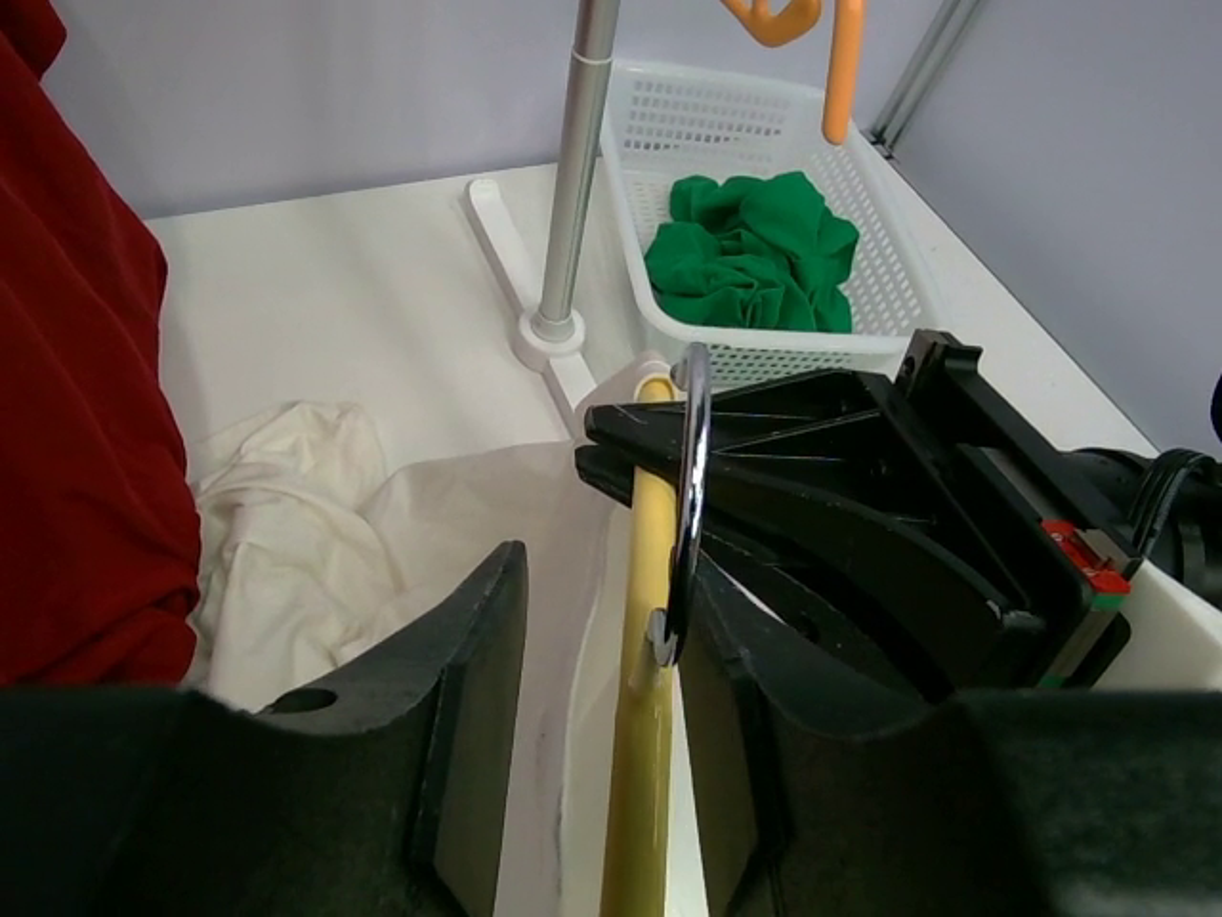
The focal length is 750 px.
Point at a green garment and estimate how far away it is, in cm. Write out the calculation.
Pixel: (753, 253)
Edge pixels: (652, 245), (852, 254)
Apparent size = √((852 − 652)² + (254 − 245)²) = 200 px
True size ≈ 17.1 cm
Depth = focal length × true size / apparent size = 750 × 17.1 / 200 = 64.1 cm
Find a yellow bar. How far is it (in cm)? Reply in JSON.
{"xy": [638, 816], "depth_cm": 13.4}
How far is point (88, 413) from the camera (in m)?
0.355
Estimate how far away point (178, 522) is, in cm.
41.4
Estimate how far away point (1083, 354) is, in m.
0.835
